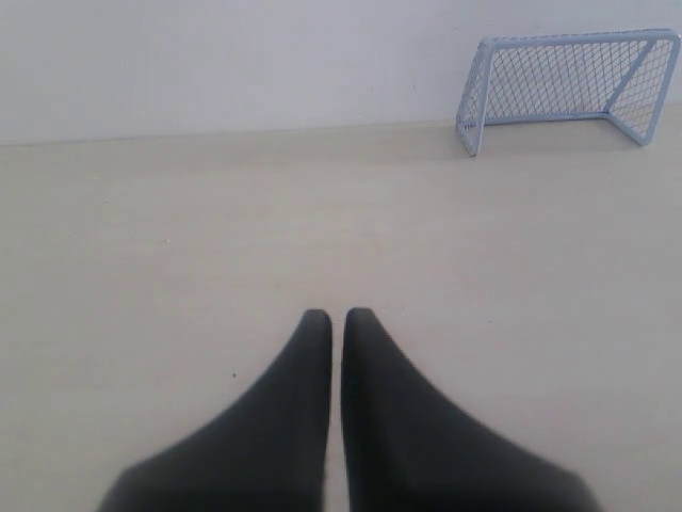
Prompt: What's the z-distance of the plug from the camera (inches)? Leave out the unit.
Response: can't see any plug

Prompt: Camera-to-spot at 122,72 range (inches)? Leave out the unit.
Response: 25.7

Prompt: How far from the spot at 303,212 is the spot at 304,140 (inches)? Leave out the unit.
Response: 7.1

